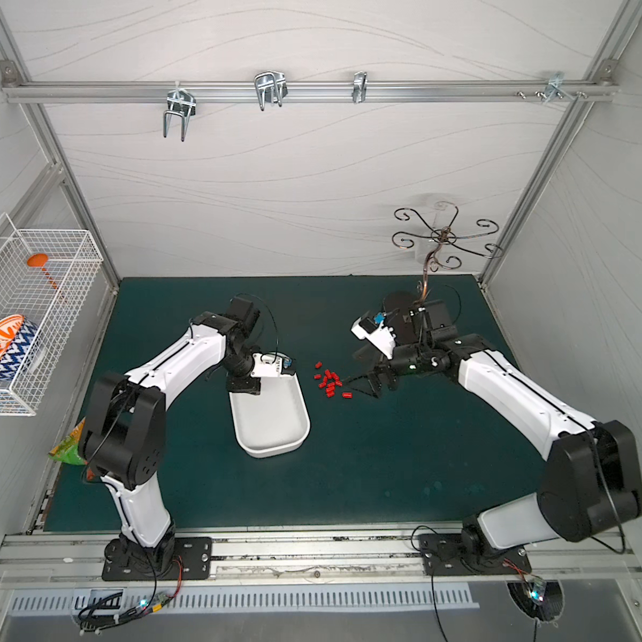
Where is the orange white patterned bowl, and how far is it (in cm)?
(0, 354), 58.4 cm
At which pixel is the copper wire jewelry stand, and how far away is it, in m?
(444, 240), 0.883 m
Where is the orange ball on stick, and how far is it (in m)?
(37, 260), 0.813 m
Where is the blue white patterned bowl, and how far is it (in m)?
(18, 358), 0.597 m
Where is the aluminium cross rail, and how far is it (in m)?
(13, 90), 0.779 m
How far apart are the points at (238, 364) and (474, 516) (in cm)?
49.1
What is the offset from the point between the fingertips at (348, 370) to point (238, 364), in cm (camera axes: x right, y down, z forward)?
-22.5, -1.9, -4.9
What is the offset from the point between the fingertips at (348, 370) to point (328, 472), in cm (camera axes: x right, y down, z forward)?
-3.8, 23.0, 4.2
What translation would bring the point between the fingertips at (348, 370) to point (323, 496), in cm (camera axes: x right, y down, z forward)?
-5.1, 27.1, 1.4
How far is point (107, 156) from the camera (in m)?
0.955
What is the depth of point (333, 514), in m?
0.805
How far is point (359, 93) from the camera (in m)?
0.790
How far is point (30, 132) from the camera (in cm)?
87.1
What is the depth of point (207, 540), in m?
0.765
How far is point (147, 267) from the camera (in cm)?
122.7
